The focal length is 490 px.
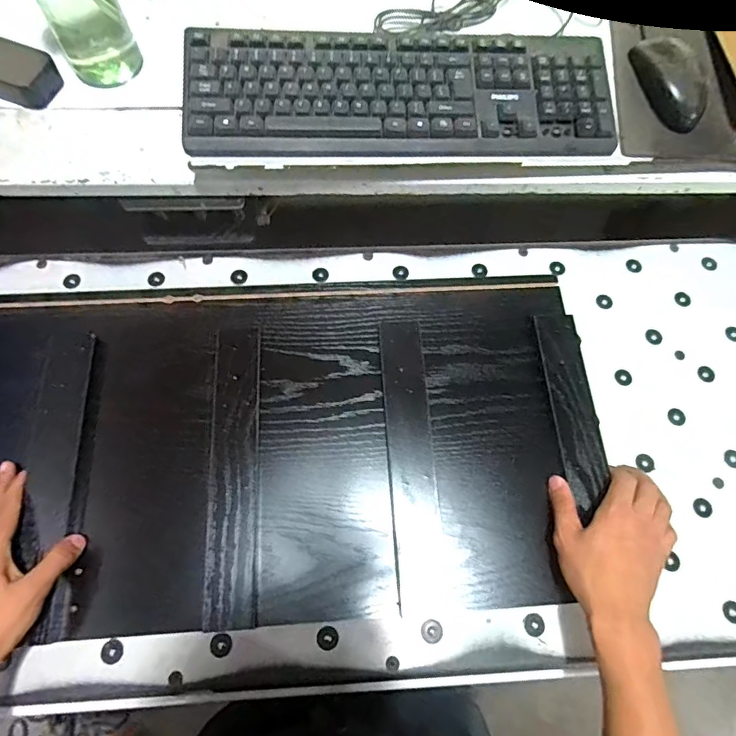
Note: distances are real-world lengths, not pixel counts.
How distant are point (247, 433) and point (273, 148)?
0.283 meters

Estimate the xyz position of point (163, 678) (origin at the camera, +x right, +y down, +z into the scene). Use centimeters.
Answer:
(-18.8, 28.5, 45.2)

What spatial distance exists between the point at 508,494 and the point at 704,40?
529 mm

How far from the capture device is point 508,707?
120.5 cm

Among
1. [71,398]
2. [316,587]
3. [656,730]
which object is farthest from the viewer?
[71,398]

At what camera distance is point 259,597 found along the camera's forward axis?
456 millimetres

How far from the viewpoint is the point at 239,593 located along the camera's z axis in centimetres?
45.4

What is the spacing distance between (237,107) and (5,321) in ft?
1.176

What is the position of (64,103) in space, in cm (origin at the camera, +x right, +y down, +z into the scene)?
(-33.4, -29.2, 54.4)

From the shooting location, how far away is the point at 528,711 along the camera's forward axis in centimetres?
119.2

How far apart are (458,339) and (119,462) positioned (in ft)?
1.261

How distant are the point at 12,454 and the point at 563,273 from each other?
64.9cm

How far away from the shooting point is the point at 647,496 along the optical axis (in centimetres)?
47.5

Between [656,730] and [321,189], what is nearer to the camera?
[656,730]

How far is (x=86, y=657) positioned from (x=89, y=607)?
42 mm

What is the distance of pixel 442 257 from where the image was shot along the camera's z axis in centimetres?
63.0

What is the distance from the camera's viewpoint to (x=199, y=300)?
0.573 meters

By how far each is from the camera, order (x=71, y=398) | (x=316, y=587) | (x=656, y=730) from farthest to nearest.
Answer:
(x=71, y=398) > (x=316, y=587) > (x=656, y=730)

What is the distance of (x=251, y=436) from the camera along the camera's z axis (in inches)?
19.94

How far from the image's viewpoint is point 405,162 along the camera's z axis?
0.503 metres

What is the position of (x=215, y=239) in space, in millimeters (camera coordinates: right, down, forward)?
(-193, -163, 624)

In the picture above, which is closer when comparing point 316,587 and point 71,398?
point 316,587
